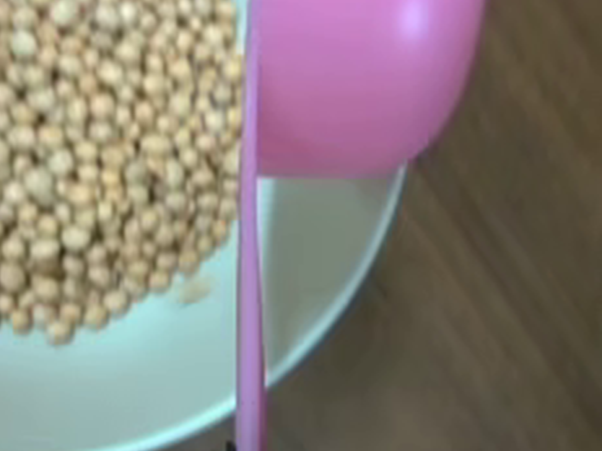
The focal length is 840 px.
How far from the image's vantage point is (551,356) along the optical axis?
1.099 ft

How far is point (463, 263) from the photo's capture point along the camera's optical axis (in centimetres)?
32.2

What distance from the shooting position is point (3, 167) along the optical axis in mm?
210

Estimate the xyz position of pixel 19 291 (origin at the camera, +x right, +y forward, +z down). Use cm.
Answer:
(-7.5, 22.2, 1.8)

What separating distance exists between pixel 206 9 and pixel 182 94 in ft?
0.085

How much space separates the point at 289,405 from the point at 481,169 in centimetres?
11.5

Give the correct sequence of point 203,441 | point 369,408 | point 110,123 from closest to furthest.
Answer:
point 110,123, point 203,441, point 369,408

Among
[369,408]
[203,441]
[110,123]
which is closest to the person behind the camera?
[110,123]

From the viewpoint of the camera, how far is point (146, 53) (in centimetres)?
22.4

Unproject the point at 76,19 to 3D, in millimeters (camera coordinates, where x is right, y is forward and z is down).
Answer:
(-58, 214, -54)

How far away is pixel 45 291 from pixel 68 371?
2.3cm

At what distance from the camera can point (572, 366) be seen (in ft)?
1.109

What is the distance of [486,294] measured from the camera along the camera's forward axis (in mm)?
325

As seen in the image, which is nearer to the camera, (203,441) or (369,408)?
(203,441)

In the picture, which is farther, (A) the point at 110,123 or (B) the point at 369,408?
(B) the point at 369,408

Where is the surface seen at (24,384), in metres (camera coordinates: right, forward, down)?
(-0.067, 0.203, 0.039)

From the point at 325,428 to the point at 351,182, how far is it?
12.2 cm

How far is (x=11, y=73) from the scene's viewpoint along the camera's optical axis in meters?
0.207

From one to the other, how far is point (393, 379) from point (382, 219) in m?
0.129

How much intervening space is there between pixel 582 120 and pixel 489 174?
1.94 inches

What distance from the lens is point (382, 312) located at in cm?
31.0

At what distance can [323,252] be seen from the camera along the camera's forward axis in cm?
20.8
